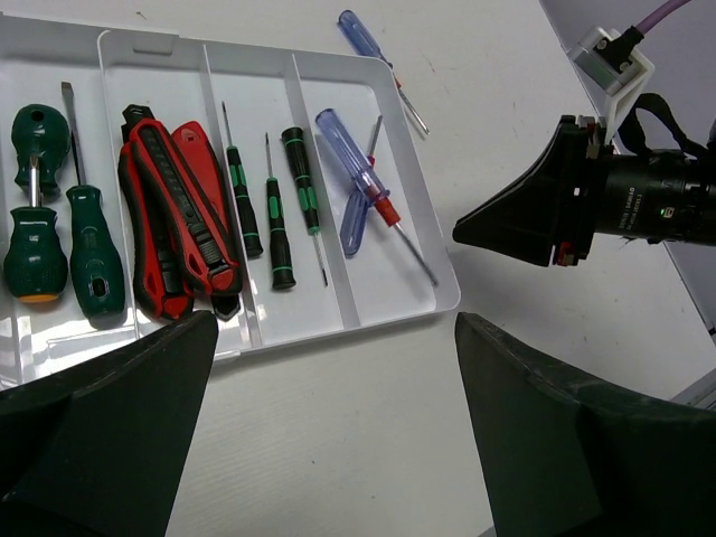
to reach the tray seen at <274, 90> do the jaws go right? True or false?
False.
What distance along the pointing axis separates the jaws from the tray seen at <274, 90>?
Approximately 12.6 in.
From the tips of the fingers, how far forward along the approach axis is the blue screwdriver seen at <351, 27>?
Approximately 16.9 in.
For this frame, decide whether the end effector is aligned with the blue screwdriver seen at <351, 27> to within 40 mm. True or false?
False.
